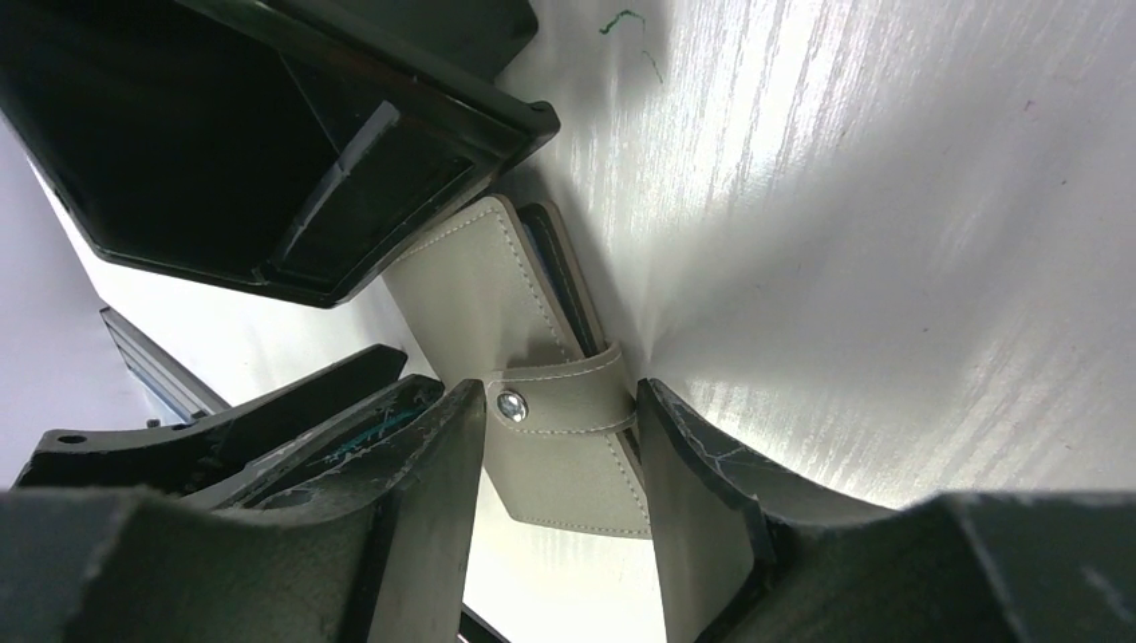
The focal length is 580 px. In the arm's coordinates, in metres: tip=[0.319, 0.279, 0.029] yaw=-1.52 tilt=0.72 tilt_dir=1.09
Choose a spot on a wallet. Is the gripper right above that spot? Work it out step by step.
Wallet: at (486, 287)
Going straight down, the gripper lands at: (564, 384)
Error right in the picture ≈ -0.029 m
Error up in the picture ≈ 0.019 m
Picture right, in the arm's axes = (cos(yaw), sin(yaw)) = (cos(-1.52), sin(-1.52)) = (0.051, -0.999)
Picture up, in the arm's axes = (-sin(yaw), cos(yaw)) = (0.999, 0.051)
Move = error right * picture right + error up * picture up = -0.029 * (0.051, -0.999) + 0.019 * (0.999, 0.051) = (0.018, 0.030) m
New position = tip + move = (0.319, 0.279) + (0.018, 0.030) = (0.337, 0.309) m
Distance to move = sqrt(0.018^2 + 0.030^2) = 0.035 m
Lined up (within 0.02 m)? 0.035 >= 0.02, so no
